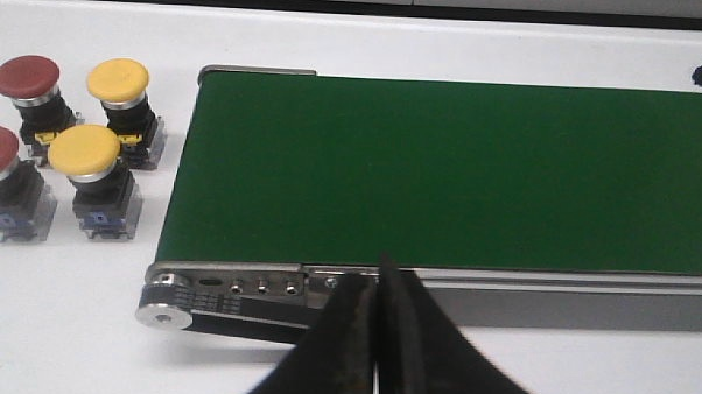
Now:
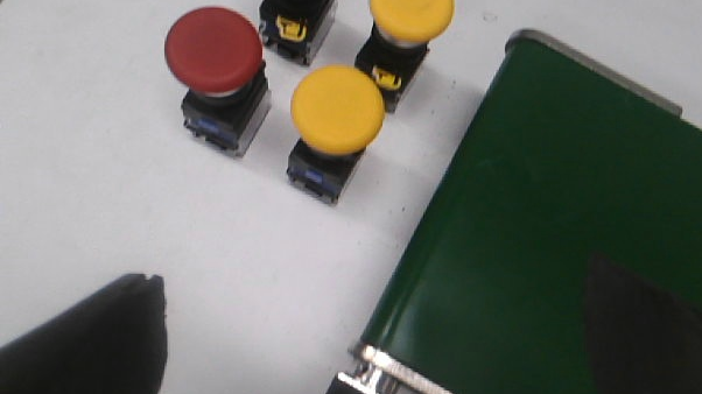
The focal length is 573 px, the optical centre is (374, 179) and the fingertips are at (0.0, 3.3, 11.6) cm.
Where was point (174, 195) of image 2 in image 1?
out of view
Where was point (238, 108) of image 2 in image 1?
[20, 195]
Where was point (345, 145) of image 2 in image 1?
[99, 164]
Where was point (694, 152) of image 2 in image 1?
[329, 87]
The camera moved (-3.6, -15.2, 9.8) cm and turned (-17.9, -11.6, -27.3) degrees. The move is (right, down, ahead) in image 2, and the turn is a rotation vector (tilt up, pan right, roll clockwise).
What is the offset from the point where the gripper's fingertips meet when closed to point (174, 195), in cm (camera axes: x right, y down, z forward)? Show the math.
In image 1: out of view, so can't triangulate
Depth by eye ≈ 28.9 cm
Right of the camera = (x - centre x) * depth / focal length = (174 - 374) * 28.9 / 573 = -10.1 cm
Down from the camera = (y - centre y) * depth / focal length = (195 - 179) * 28.9 / 573 = 0.8 cm
Offset = (right, down, depth) - fingertips = (-10.1, 0.8, 28.9) - (0.0, 3.3, 11.6) = (-10.1, -2.5, 17.3) cm
Is that point where the fingertips would close? no
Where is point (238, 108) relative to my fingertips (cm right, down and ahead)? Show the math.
In image 1: (20, 195)
Lens distortion: small
With the camera's turn undone = (20, 195) rotated by (17.9, 11.6, 27.3) degrees = (212, -114)
Disparity in y = -114 - 108 = -222 px
Pixels from centre = -114 - 179 = -293 px
Depth = (focal length * move down - pixels from centre * move ahead) / disparity = (573 * (-15.2) - (-293) * 9.8) / (-222) = (-8709.6 - (-2871.4)) / (-222) = -5838.2 / (-222) = 26.3 cm
Right of the camera = (x - centre x) * depth / focal length = (238 - 374) * 26.3 / 573 = -6.2 cm
Down from the camera = (y - centre y) * depth / focal length = (108 - 179) * 26.3 / 573 = -3.3 cm
Offset = (right, down, depth) - fingertips = (-6.2, -3.3, 26.3) - (0.0, 3.3, 11.6) = (-6.2, -6.6, 14.7) cm
Is that point where the fingertips would close? no
